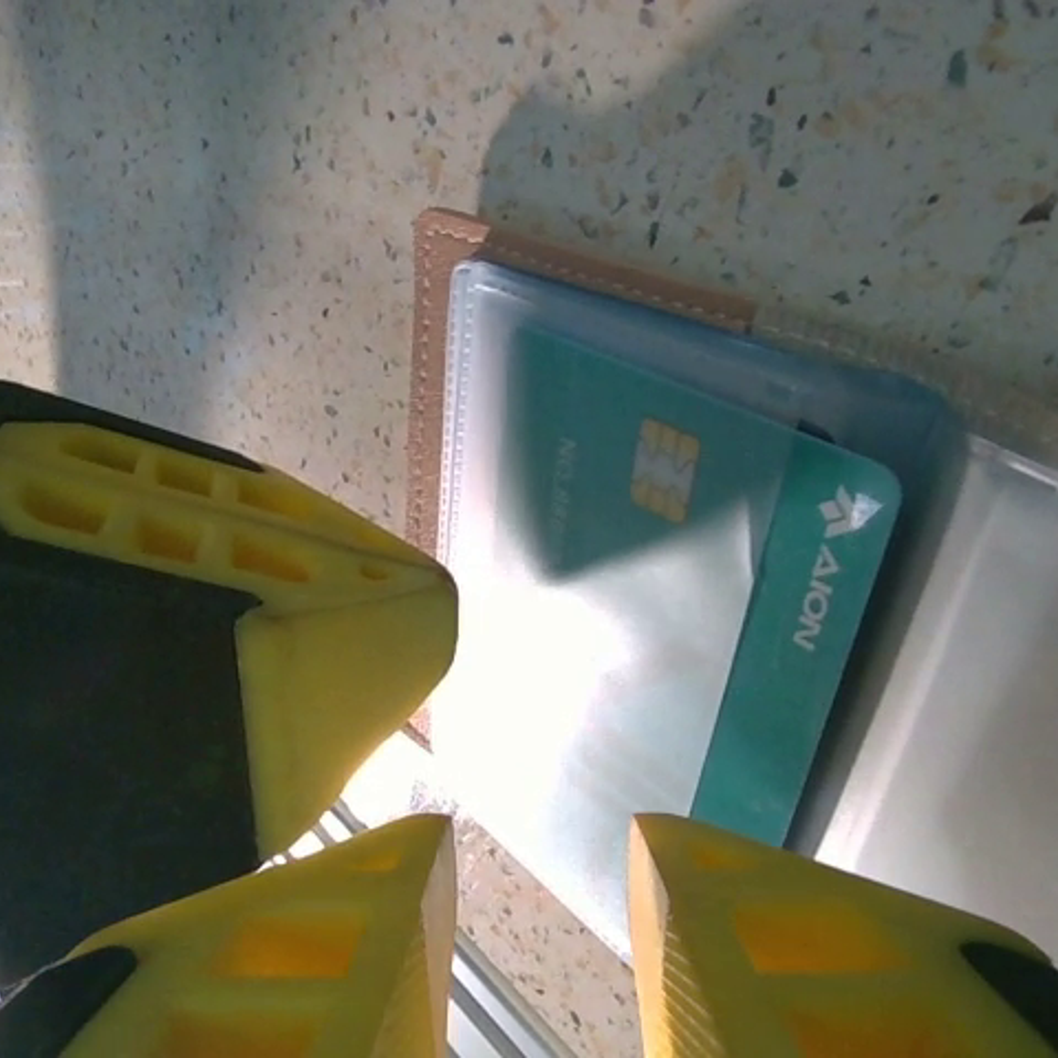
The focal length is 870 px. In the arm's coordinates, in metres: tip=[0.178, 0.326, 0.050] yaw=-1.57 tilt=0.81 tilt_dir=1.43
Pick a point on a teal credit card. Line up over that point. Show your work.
Teal credit card: pixel (624, 457)
Where the gripper would land: (694, 753)
Offset right in the image ~ -0.012 m
Offset up in the image ~ 0.037 m
Image right, in the arm's axes = (cos(yaw), sin(yaw)) = (cos(-1.57), sin(-1.57)) = (0.001, -1.000)
Image up, in the arm's axes = (-sin(yaw), cos(yaw)) = (1.000, 0.001)
Move = offset right * image right + offset up * image up = -0.012 * (0.001, -1.000) + 0.037 * (1.000, 0.001) = (0.037, 0.012) m
Goal = tip + move = (0.178, 0.326) + (0.037, 0.012) = (0.215, 0.338) m
Distance to move = sqrt(0.037**2 + 0.012**2) = 0.039 m
Lined up already (within 0.02 m)? 0.039 >= 0.02, so no
